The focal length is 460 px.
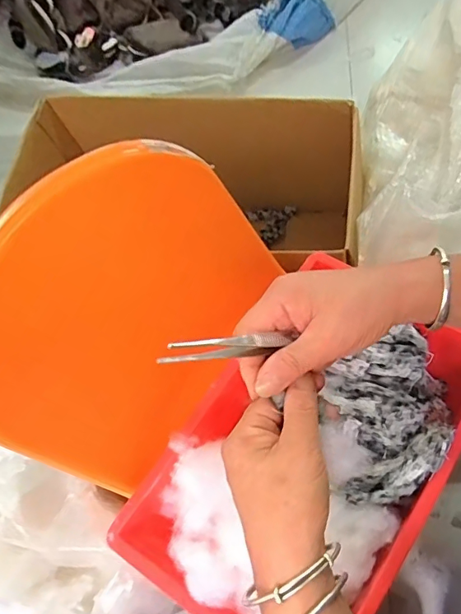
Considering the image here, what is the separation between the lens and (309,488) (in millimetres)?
262

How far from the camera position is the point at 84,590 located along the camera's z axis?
53.1 cm

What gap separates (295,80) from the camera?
3.935 feet

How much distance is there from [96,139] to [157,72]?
367mm

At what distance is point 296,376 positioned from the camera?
301 mm

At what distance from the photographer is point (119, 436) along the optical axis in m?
0.482

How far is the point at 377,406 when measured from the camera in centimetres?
43.4

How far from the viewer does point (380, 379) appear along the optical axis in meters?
0.452

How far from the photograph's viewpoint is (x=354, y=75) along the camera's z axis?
3.853 feet

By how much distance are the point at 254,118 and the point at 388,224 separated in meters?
0.401

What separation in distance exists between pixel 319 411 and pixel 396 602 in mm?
582

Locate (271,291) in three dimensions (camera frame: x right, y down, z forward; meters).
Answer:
(0.036, -0.007, 0.311)

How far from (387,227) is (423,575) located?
0.582m

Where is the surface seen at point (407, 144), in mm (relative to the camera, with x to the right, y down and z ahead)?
(338, -286, 804)

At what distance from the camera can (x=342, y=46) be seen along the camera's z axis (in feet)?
3.893

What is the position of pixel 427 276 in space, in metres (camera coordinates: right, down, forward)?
(0.142, -0.019, 0.295)
